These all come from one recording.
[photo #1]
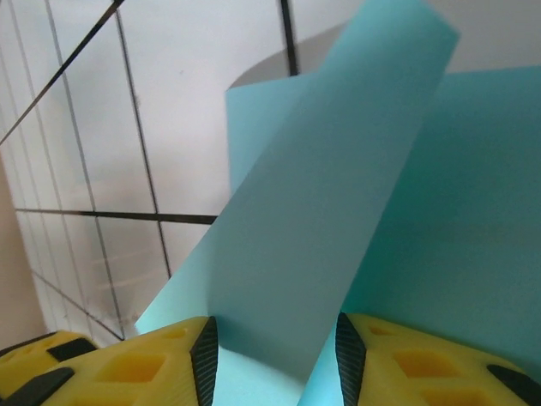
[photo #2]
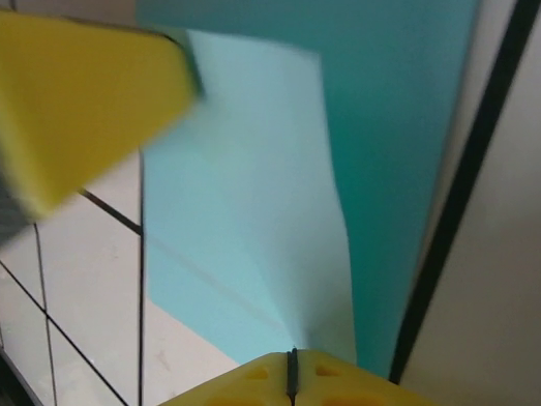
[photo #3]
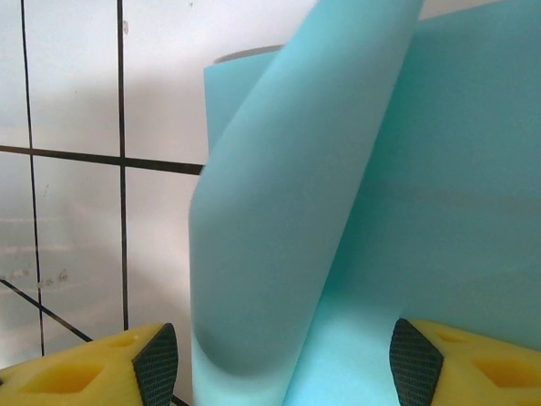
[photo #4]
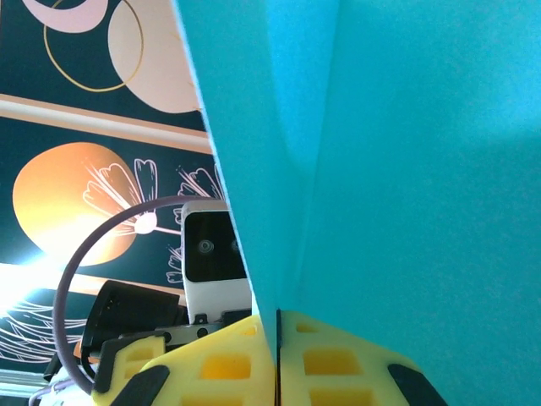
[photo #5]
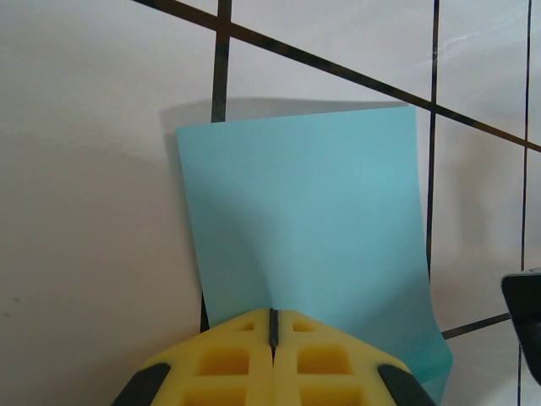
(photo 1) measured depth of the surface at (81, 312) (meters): 0.340
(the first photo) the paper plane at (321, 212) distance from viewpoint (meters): 0.082
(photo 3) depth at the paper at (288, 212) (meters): 0.078
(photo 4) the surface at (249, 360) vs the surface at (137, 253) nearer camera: surface at (249, 360)
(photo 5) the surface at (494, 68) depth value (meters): 0.175
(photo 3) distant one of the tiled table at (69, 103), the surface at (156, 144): tiled table at (69, 103)
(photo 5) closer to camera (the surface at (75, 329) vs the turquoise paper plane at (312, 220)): surface at (75, 329)
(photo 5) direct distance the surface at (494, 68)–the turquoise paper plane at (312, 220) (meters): 0.148
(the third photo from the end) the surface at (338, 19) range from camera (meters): 0.068
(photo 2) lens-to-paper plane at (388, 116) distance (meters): 0.080
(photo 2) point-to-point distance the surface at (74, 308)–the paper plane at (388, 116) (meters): 0.197
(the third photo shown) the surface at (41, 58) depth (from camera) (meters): 0.200
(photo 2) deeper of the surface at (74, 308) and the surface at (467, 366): surface at (74, 308)
